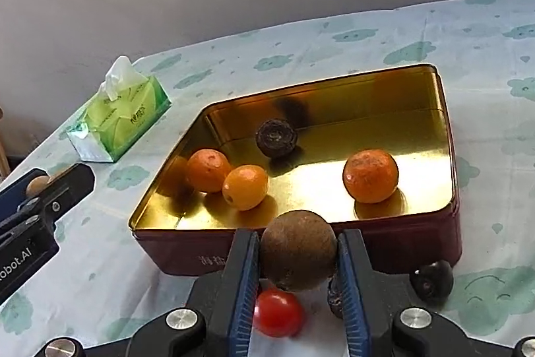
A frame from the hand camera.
**Question:** Mirror this picture across its vertical midline: is the round fruit at (371, 173) now left or right of centre?
**Answer:** Left.

**Question:** If the round fruit at (371, 173) were slid straight toward the red tomato at (279, 316), would it move left or right across the image?
**Answer:** Left.

**Question:** Suppose a depth sensor read the round fruit at (371, 173) as exactly as far away as the green tissue pack at (128, 101), and the reading for the green tissue pack at (128, 101) was accurate. Was the reading for the round fruit at (371, 173) too low or too high?
**Answer:** Too high.

**Question:** If this photo were cut into a left photo and a right photo, which one, right or left, would the green tissue pack at (128, 101) mostly be missing from?
**Answer:** Right.

**Question:** If the arm must stay on the far side of the green tissue pack at (128, 101) from the red tomato at (279, 316), which side of the green tissue pack at (128, 101) should it be on, right or left?
**Answer:** Left.

**Question:** Would a camera move just long enough to touch the green tissue pack at (128, 101) be too short to touch the red tomato at (279, 316)?
**Answer:** No.

